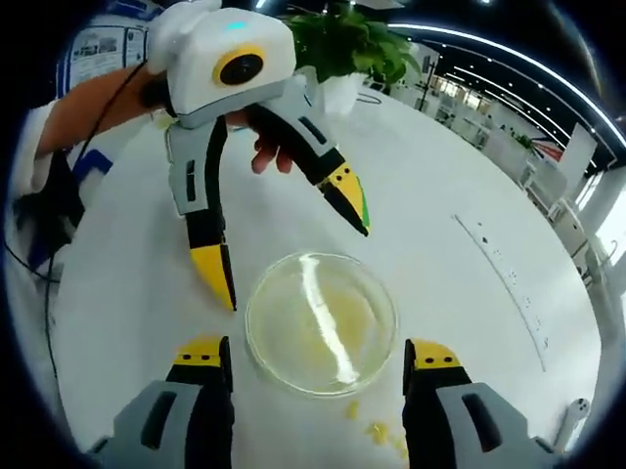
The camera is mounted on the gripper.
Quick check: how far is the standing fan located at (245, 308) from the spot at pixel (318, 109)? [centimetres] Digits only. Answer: not in view
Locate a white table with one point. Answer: (440, 195)
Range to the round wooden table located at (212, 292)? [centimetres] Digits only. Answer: no round wooden table in this image
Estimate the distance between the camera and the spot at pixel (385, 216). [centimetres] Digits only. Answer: 23.1
